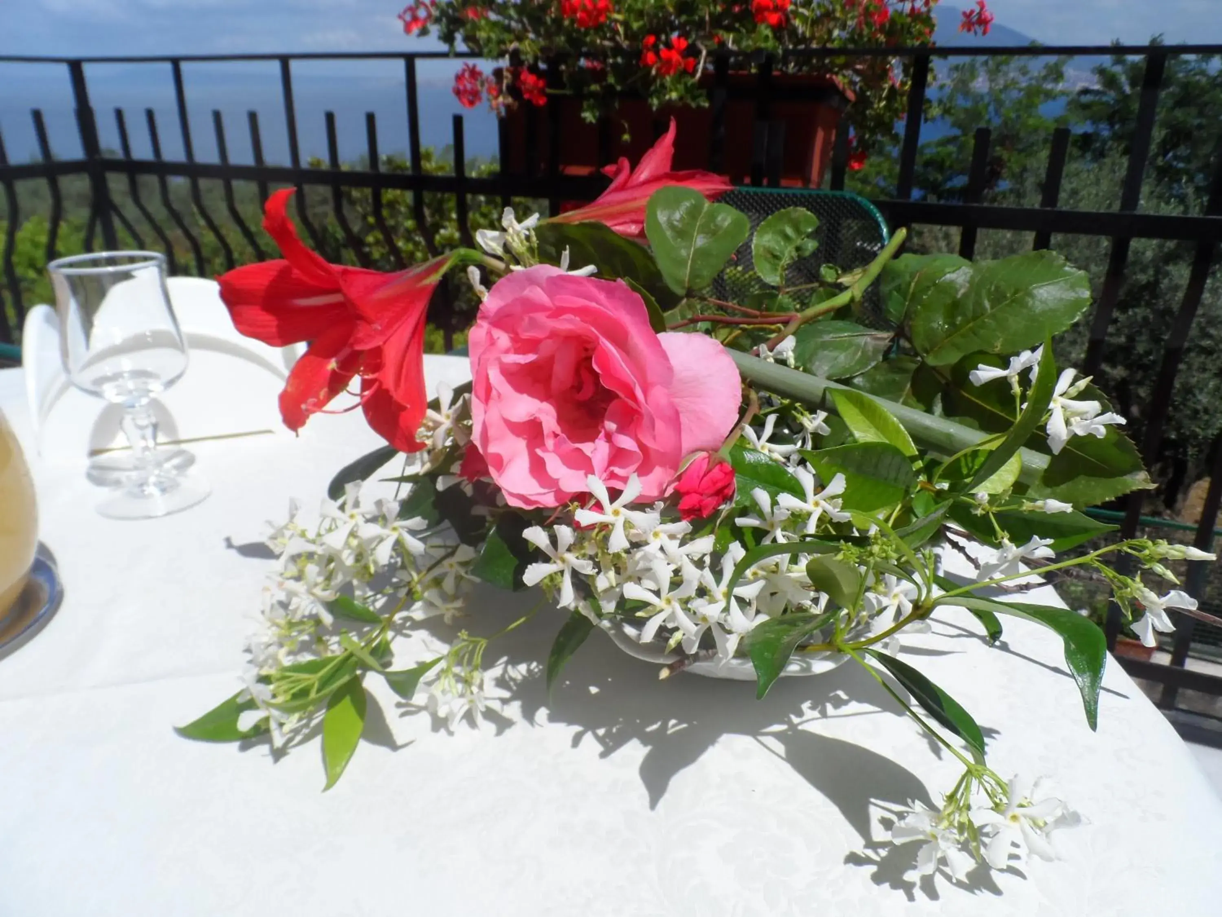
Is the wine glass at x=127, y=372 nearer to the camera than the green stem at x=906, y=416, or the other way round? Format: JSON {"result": "green stem"}
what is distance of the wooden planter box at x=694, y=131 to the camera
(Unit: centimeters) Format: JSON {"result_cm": 167.0}
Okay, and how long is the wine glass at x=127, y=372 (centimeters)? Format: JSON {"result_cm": 16.9}
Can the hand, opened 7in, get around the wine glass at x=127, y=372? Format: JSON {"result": true}
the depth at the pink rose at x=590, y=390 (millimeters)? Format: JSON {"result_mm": 445}
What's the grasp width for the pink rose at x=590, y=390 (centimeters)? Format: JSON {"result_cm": 10.7}
